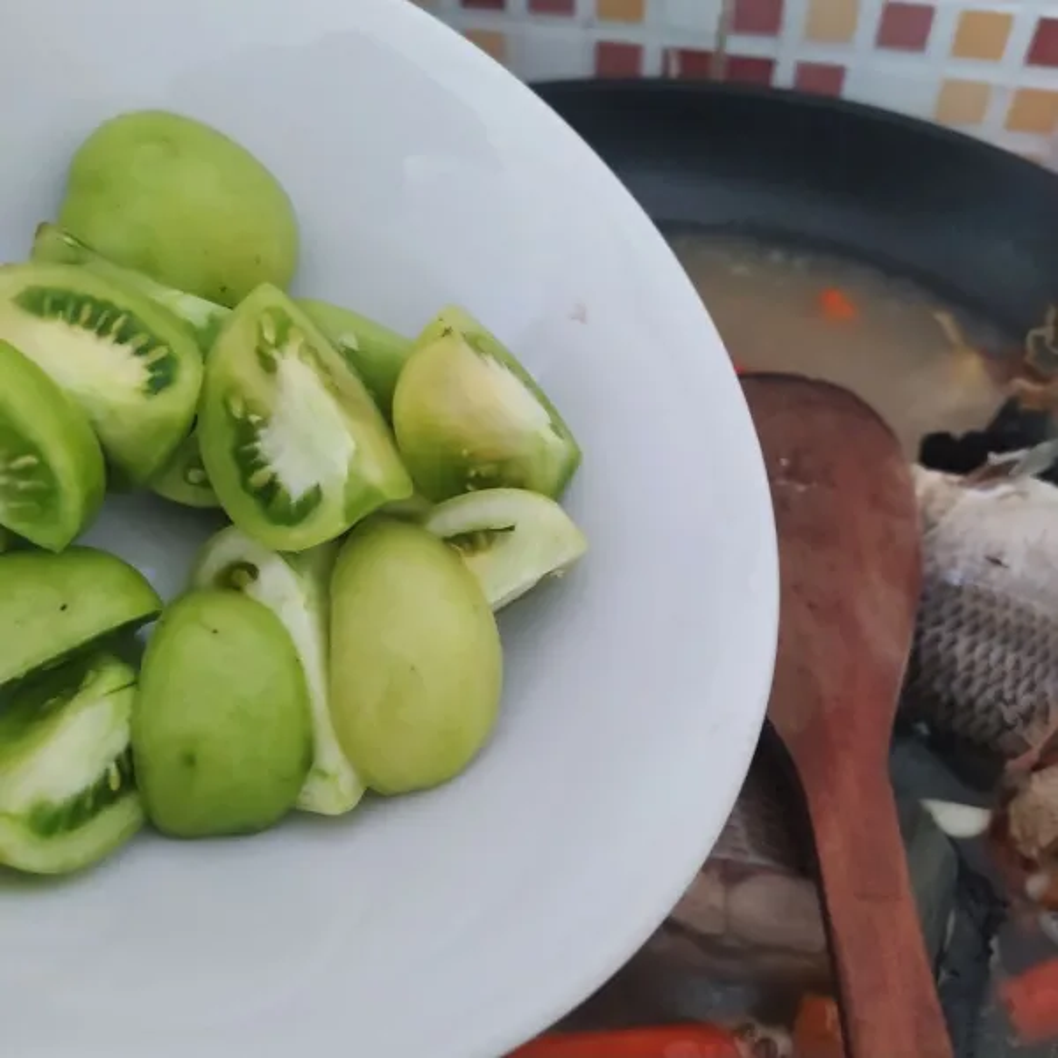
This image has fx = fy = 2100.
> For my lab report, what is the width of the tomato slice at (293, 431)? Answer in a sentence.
The tomato slice at (293, 431) has a width of 0.030 meters.
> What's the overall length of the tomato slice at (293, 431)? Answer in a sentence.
The maximum extent of the tomato slice at (293, 431) is roughly 0.042 meters.
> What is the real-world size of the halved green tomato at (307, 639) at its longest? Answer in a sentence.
End to end, the halved green tomato at (307, 639) spans about 0.051 meters.
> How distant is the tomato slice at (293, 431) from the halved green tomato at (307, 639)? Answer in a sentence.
Between the halved green tomato at (307, 639) and the tomato slice at (293, 431), the distance is 0.035 meters.
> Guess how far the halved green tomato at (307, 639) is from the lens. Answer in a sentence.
The distance from the camera to the halved green tomato at (307, 639) is 0.350 meters.
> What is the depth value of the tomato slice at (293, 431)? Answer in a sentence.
The camera is separated from the tomato slice at (293, 431) by 0.350 meters.
